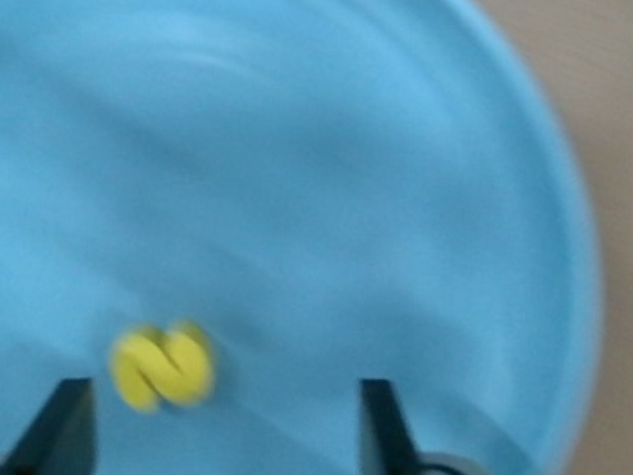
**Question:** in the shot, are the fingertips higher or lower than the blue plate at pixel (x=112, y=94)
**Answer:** Lower.

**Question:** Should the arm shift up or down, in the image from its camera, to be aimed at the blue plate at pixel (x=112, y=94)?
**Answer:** Up.

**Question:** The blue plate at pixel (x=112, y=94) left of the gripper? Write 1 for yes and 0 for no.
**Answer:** 1

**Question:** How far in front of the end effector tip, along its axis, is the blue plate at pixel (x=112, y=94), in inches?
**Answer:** 0.3 inches.

